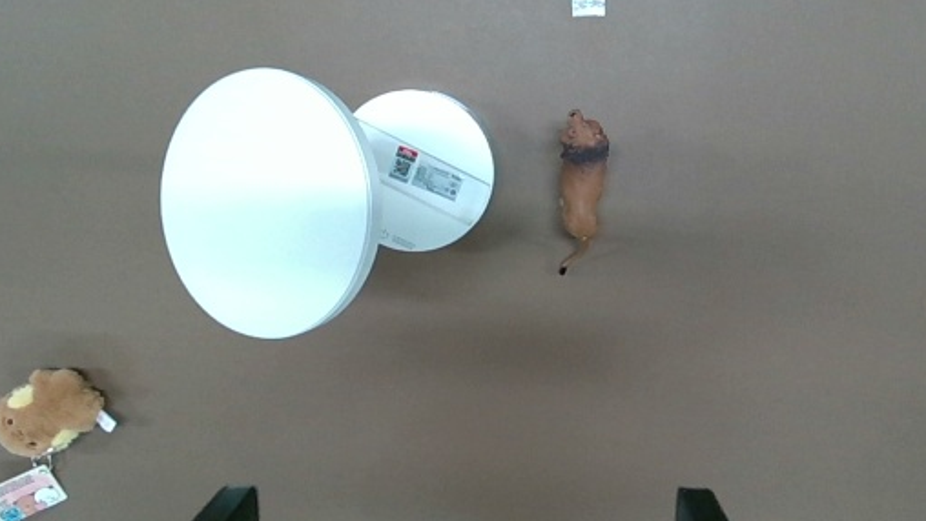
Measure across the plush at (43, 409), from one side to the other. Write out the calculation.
Physical size: about 5.8 cm
Edges: (25, 385), (69, 443)
Size in pixels = sqrt((69 - 25)^2 + (443 - 385)^2) = 73 px
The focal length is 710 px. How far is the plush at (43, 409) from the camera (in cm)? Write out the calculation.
Distance from the camera = focal length * physical size / size in pixels = 710 * 5.8 / 73 = 56.4 cm
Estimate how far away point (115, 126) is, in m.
0.538
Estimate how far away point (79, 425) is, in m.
0.564
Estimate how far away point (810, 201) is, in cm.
54.3
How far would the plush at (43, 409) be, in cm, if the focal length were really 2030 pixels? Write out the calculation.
Distance from the camera = focal length * physical size / size in pixels = 2030 * 5.8 / 73 = 161.3 cm
